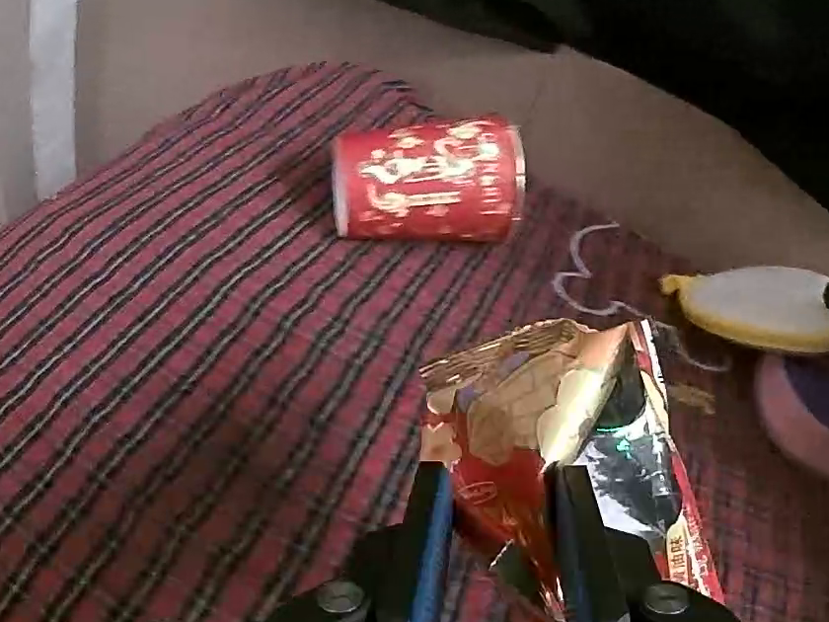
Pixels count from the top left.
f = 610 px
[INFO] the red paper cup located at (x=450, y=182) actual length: 8.8 centimeters
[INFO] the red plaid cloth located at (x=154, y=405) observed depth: 18.7 centimeters
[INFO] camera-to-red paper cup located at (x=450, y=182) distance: 27.2 centimeters
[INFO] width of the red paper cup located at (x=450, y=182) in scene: 5.6 centimeters
